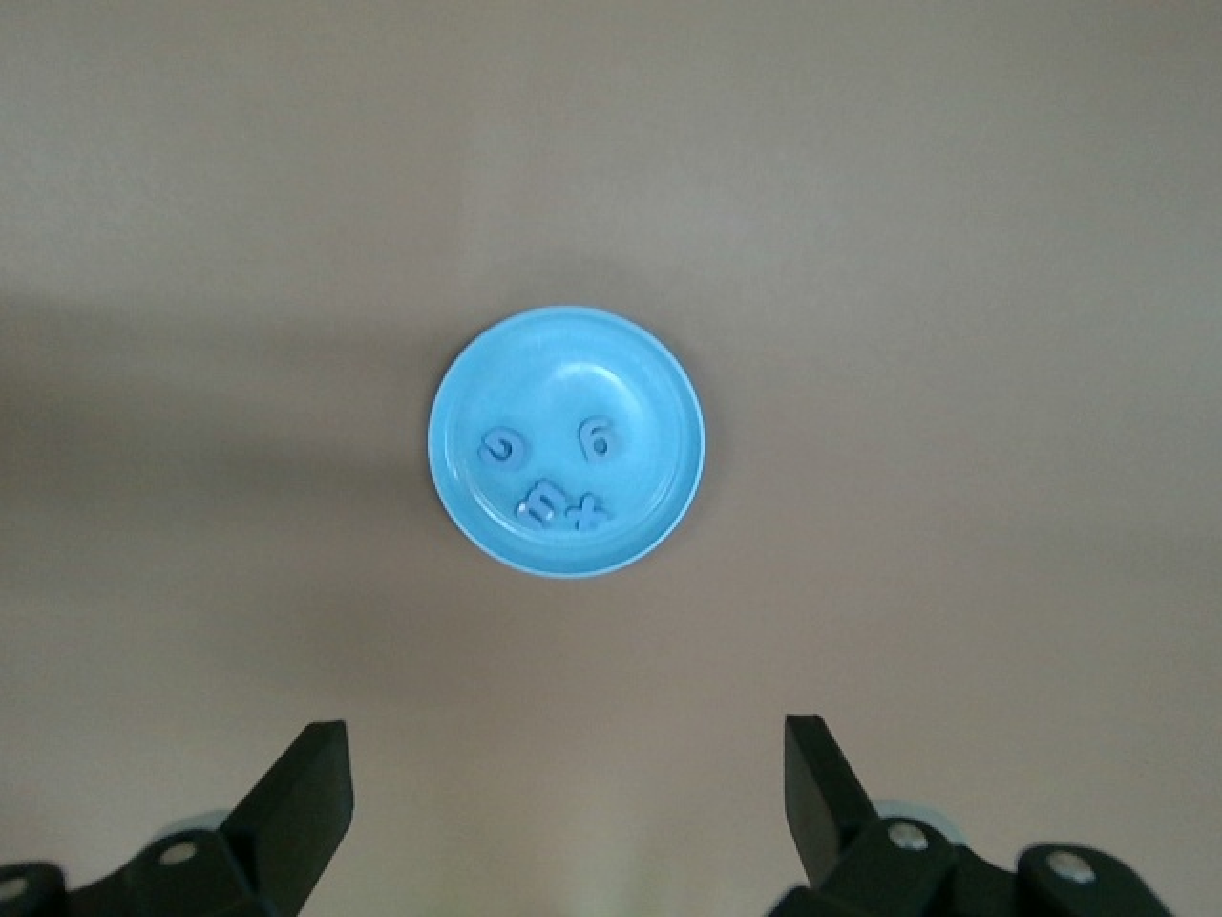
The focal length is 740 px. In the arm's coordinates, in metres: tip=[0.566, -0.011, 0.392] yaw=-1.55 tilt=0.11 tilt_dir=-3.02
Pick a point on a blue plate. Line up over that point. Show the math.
Blue plate: pixel (566, 425)
Spot straight below the gripper: (588, 426)
Offset right in the picture: about -0.016 m
Offset up in the picture: about 0.001 m
Picture right, in the arm's axes = (cos(yaw), sin(yaw)) = (cos(-1.55), sin(-1.55)) = (0.021, -1.000)
Picture up, in the arm's axes = (-sin(yaw), cos(yaw)) = (1.000, 0.021)
Move = offset right * picture right + offset up * picture up = -0.016 * (0.021, -1.000) + 0.001 * (1.000, 0.021) = (0.001, 0.016) m
Goal = tip + move = (0.566, -0.011) + (0.001, 0.016) = (0.567, 0.005) m
Distance to move = sqrt(0.001^2 + 0.016^2) = 0.016 m
Lined up already (within 0.02 m)? 0.016 < 0.02, so yes
